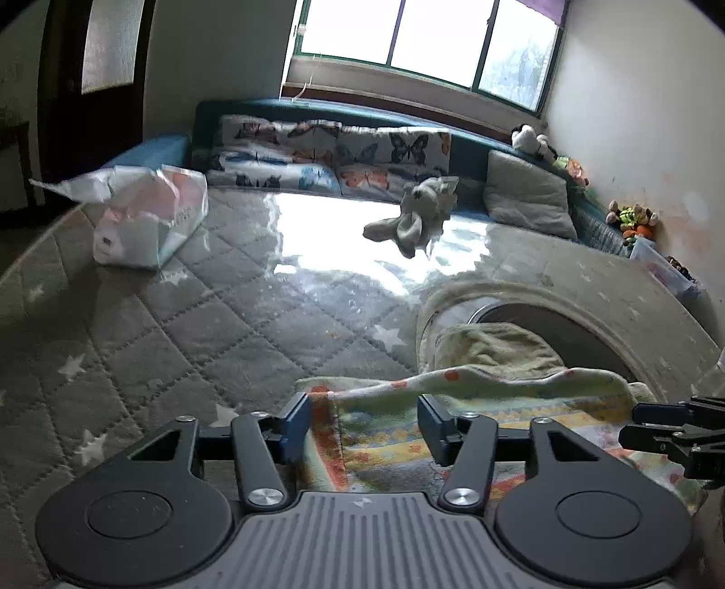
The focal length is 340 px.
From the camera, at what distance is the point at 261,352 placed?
216 millimetres

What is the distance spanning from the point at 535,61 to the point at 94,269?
10.243 feet

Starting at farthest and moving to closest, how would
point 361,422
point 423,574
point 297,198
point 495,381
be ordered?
1. point 297,198
2. point 495,381
3. point 361,422
4. point 423,574

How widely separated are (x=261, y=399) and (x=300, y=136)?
1502 mm

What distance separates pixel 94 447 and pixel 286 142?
153.2cm

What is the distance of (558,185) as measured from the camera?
167.0 cm

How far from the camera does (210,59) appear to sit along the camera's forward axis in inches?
46.67

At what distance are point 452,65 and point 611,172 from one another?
4.571 feet

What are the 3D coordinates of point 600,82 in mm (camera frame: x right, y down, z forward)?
(1673, -1679, 1495)

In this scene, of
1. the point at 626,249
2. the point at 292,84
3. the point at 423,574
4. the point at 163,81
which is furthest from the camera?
the point at 292,84

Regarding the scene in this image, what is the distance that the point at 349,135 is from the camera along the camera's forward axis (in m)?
1.42

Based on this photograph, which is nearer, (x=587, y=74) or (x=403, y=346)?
(x=403, y=346)

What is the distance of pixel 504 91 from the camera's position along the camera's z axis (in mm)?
2082

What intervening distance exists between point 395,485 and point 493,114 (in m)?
2.74

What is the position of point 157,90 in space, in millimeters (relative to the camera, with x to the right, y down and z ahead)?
(-1098, -1196, 1207)

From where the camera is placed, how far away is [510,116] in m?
2.13

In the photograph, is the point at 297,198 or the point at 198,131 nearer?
the point at 297,198

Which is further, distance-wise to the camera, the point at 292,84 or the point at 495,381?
the point at 292,84

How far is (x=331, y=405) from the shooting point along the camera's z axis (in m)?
0.17

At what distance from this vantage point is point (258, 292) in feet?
0.86

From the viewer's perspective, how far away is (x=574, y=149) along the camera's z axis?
191.2cm

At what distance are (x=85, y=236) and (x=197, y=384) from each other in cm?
27.5

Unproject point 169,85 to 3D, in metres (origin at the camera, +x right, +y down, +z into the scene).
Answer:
(-1.025, -1.210, 1.210)
